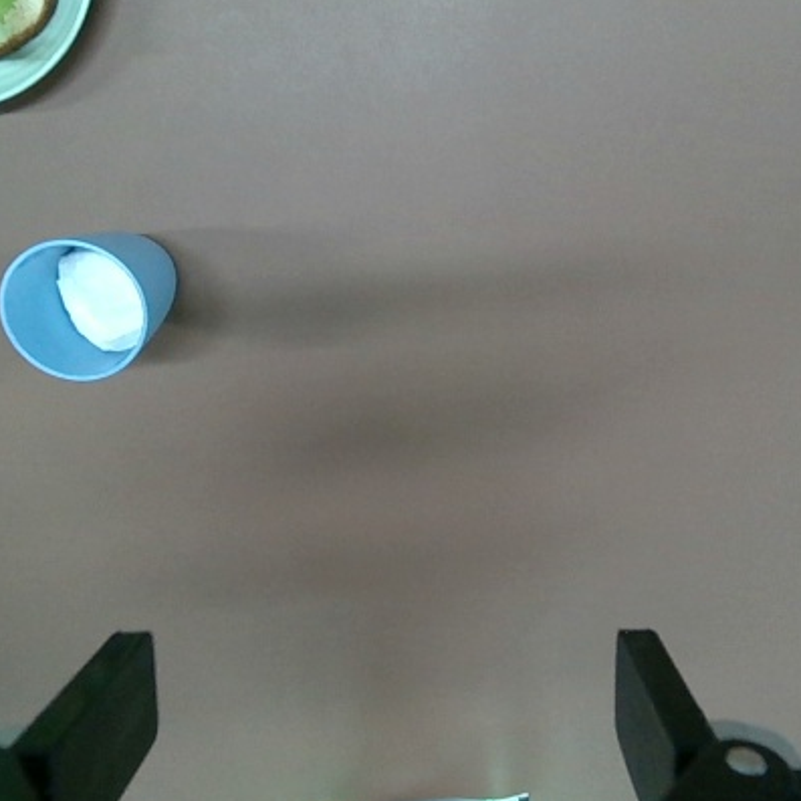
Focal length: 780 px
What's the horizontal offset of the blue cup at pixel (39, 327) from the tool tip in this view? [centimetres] Left: 22.0cm
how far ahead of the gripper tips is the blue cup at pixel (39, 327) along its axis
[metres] Roughly 0.289m
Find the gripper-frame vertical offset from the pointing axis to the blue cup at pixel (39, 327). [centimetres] Up: 5.1cm
